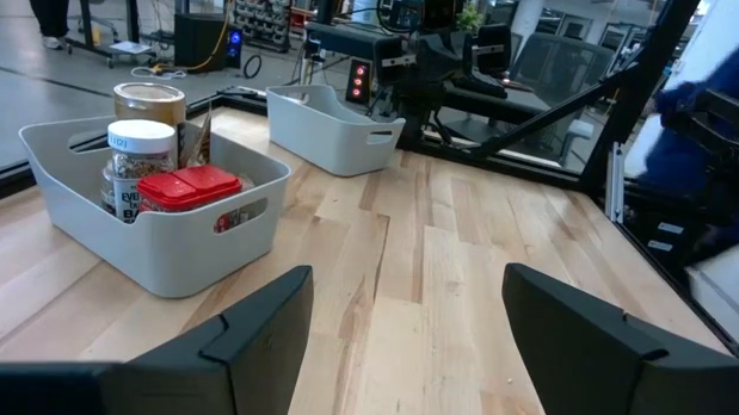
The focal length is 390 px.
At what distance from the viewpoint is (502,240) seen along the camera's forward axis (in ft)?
1.62

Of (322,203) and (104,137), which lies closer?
(104,137)

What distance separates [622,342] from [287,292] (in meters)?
0.06

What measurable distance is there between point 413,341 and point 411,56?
386mm

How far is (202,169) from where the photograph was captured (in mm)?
310

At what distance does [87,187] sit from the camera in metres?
0.38

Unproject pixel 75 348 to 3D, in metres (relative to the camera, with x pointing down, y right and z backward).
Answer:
(0.090, -0.187, -0.246)

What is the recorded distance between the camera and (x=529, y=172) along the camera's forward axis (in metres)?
0.73

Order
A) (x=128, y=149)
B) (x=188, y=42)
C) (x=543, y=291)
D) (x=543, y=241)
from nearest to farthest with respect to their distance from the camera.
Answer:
(x=543, y=291) < (x=128, y=149) < (x=543, y=241) < (x=188, y=42)

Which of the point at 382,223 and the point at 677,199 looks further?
the point at 677,199

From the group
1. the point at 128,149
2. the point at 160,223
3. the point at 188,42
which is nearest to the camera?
the point at 160,223

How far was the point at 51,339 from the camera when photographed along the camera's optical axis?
0.815ft

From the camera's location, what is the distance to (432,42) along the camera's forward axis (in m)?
0.51

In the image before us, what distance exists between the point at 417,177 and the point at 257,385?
1.887 feet

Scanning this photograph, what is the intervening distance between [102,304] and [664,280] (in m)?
0.61

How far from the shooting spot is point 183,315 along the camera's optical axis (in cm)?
28.7

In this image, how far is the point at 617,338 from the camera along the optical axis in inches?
2.51

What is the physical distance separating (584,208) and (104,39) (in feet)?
16.29

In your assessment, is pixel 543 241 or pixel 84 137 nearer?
pixel 84 137

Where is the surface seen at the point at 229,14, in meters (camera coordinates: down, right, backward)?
(-2.169, -1.571, -4.372)

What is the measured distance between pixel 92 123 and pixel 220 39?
4.60 metres

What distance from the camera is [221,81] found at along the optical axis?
4.28m

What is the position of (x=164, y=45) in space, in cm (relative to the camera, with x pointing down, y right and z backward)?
(-175.6, -223.0, -421.9)
